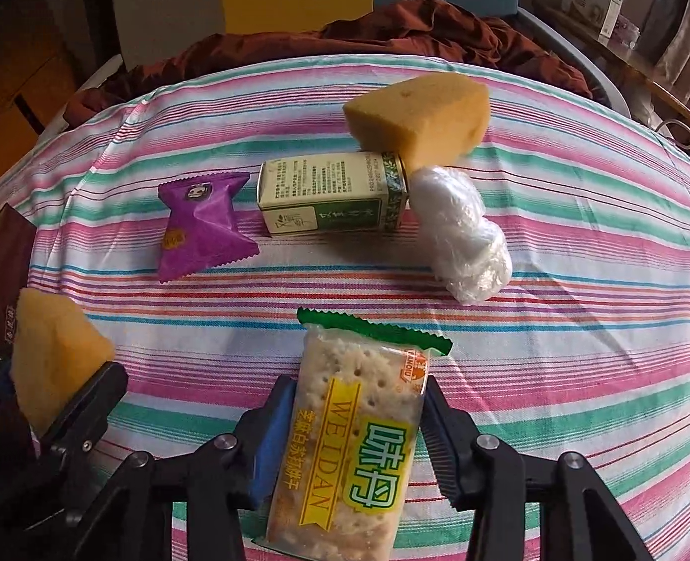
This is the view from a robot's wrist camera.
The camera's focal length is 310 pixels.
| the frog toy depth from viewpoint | Frog toy not found. |
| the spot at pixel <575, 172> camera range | 18.3 cm. |
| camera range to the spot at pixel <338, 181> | 14.2 cm. |
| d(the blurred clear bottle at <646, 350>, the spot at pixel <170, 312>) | No blurred clear bottle in this image. |
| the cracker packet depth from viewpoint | 9.3 cm. |
